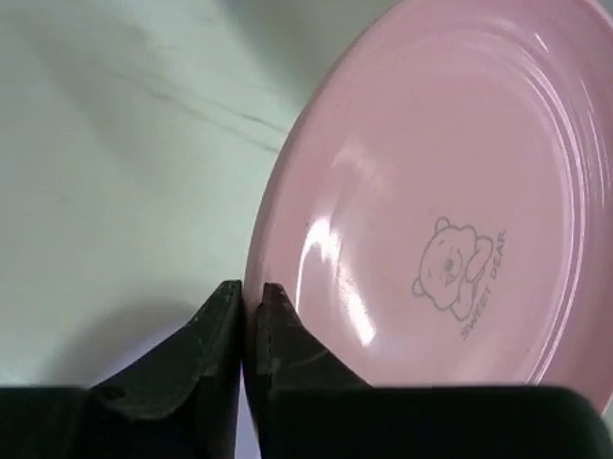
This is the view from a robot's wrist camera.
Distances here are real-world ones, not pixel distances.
Tell me how far it is between the spot at column 451, row 374 and the spot at column 546, row 255. Reply in plain English.
=> The vector from the spot at column 451, row 374 to the spot at column 546, row 255 has a length of 6.4 cm.
What distance separates the spot at column 421, row 432 from the spot at column 464, row 284? Reply in plain English.
=> The spot at column 464, row 284 lies at a distance from the spot at column 421, row 432 of about 17.1 cm.
What depth does the camera see the spot at column 501, row 369 at? Reply in plain English.
=> The depth of the spot at column 501, row 369 is 21.7 cm.
